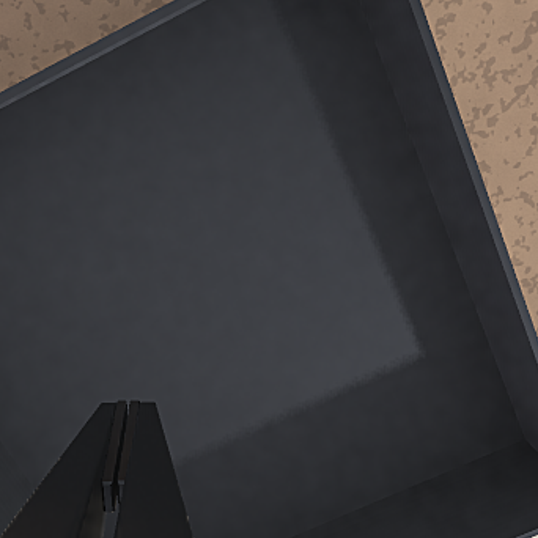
<question>Left or right: where is the tray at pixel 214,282 relative to the jaws?</question>
<answer>Right</answer>
<question>Camera distance of the tray? Roughly is fine. Spell it out.</question>
<answer>Twenty-six centimetres</answer>
<question>Would you say the spot at pixel 367,294 is left or right of the gripper?</question>
<answer>Right</answer>
<question>how much further forward from fingertips to the spot at pixel 367,294
Roughly is fine. Spell it out.</question>
<answer>Twelve centimetres</answer>
